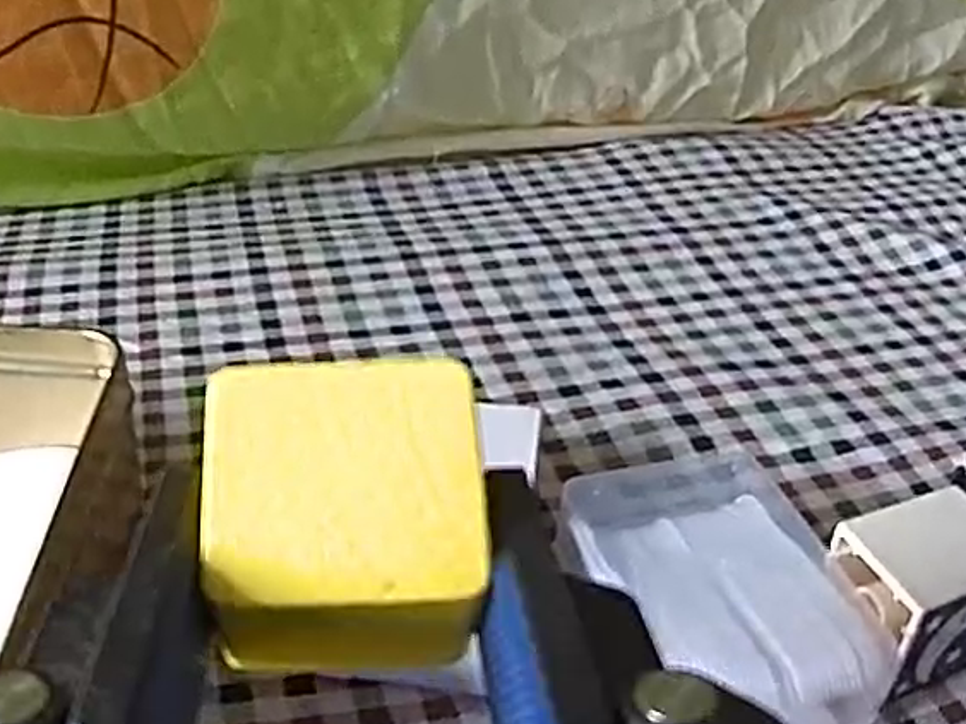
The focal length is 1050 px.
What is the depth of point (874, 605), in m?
0.19
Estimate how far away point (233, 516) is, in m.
0.10
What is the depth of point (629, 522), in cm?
22.4
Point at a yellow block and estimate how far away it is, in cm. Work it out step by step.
Position in the image: (338, 474)
Edge pixels: (345, 363), (345, 671)
Apparent size = 671 − 363 = 308 px
Real size ≈ 3.4 cm
Distance = focal length × real size ÷ apparent size = 1050 × 3.4 ÷ 308 = 11.6 cm
